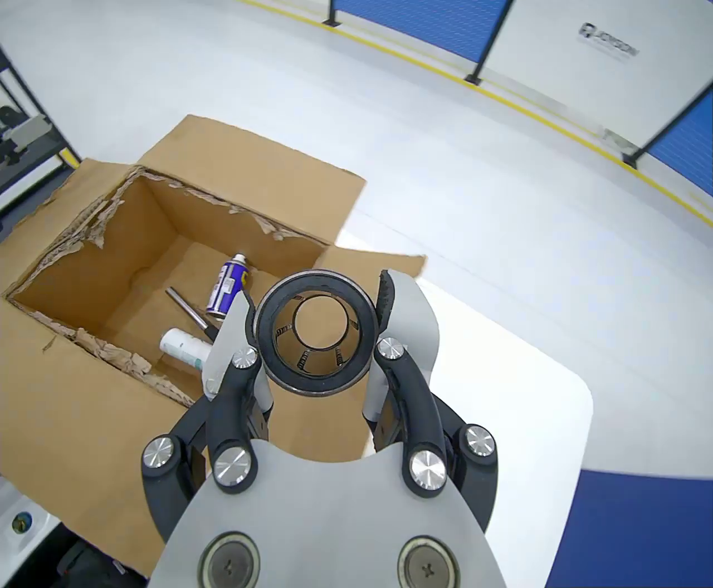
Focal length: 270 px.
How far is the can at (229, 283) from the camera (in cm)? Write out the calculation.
Physical size ≈ 11.1 cm
Edges: (216, 316), (241, 254)
Size in the image = √((241 - 216)² + (316 - 254)²) = 67 px
Depth = focal length · physical size / size in the image = 270 · 11.1 / 67 = 44.7 cm
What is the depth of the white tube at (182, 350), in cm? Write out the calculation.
Physical size ≈ 3.7 cm
Edges: (178, 360), (190, 335)
Size in the image = √((190 - 178)² + (360 - 335)²) = 28 px
Depth = focal length · physical size / size in the image = 270 · 3.7 / 28 = 35.7 cm
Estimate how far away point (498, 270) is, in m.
1.410
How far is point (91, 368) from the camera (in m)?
0.257
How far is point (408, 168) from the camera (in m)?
1.663
